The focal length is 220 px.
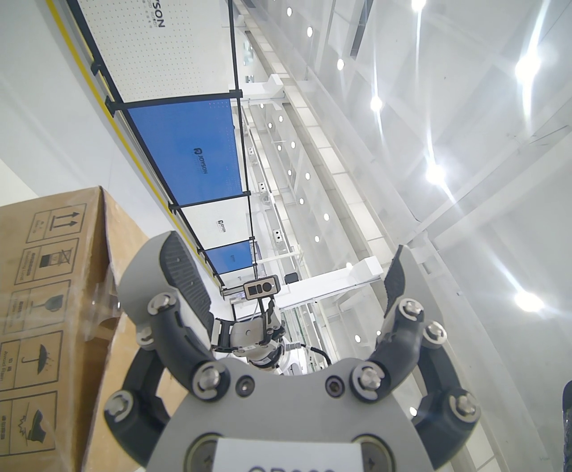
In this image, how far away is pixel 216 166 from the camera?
2687 millimetres

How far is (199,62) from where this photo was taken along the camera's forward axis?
172.1 centimetres

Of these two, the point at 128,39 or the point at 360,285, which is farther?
the point at 360,285

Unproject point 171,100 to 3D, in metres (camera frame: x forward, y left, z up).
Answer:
(1.902, 1.118, 1.251)

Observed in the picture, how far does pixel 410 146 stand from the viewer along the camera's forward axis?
745.0 centimetres

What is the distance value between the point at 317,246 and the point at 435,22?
9.162m

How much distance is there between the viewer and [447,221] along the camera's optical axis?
23.050ft

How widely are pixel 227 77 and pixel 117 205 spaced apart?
219.9cm

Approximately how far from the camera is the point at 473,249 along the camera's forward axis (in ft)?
21.219

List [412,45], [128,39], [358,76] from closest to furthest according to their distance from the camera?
[128,39]
[412,45]
[358,76]

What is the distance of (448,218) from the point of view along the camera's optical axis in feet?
22.832

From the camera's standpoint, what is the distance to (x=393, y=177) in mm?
8302

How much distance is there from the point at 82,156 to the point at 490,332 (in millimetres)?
10011

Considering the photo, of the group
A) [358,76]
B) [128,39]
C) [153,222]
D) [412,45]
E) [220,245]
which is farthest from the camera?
[358,76]

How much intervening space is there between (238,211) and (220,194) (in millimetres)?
502

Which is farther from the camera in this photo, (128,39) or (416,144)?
(416,144)

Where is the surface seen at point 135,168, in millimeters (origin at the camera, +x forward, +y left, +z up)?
(2091, 1585, 678)

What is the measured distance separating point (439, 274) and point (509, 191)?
3492mm

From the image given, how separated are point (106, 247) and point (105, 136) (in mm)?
2121

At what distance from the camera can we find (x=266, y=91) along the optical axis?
10.726m

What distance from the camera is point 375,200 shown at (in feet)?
28.507

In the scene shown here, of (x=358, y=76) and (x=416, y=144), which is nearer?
(x=416, y=144)

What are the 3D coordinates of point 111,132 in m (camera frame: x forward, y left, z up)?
(1.740, 1.553, 0.881)
